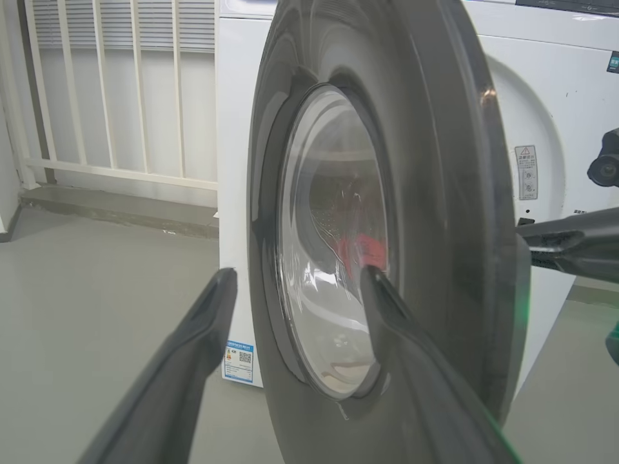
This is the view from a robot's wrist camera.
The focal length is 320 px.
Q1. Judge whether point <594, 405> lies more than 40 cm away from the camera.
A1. Yes.

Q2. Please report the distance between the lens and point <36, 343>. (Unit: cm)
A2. About 80.4 cm.

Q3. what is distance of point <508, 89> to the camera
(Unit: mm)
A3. About 452 mm.

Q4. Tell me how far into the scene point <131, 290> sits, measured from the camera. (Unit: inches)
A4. About 43.7 in.

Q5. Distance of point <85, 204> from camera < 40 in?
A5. No.

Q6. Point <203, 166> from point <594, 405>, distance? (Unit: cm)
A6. About 171.7 cm.

